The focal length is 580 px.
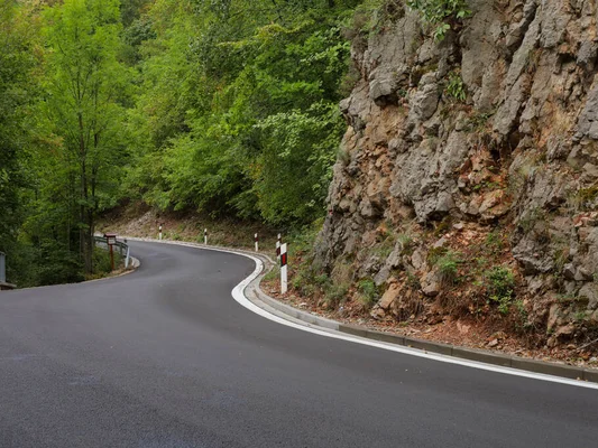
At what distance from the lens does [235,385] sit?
5706mm

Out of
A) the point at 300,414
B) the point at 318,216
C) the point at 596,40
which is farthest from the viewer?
the point at 318,216

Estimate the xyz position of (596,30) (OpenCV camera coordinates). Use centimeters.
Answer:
(404, -263, 779)

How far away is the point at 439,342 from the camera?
7621mm

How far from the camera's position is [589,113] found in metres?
7.44

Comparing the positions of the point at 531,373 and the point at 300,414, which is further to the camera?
the point at 531,373

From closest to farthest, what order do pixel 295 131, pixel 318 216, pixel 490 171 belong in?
pixel 490 171, pixel 295 131, pixel 318 216

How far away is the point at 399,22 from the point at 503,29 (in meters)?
2.58

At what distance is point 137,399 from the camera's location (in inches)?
205

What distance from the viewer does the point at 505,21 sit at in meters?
9.73

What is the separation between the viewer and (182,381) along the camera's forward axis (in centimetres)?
586

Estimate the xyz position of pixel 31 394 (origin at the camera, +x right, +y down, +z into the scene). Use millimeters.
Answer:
(-2462, 1578, 5347)

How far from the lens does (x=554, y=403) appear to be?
510 centimetres

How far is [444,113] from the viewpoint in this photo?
10223 mm

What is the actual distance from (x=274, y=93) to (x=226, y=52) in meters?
2.25

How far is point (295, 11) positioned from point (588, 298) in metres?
13.4

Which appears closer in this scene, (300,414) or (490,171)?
(300,414)

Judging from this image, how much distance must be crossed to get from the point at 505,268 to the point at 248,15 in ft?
43.2

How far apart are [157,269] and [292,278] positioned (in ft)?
30.3

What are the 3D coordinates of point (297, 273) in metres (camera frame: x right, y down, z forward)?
(-0.03, 1.17, 13.48)

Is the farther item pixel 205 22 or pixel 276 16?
pixel 205 22

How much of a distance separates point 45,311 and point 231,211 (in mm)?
24913

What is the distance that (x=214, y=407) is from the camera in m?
4.99
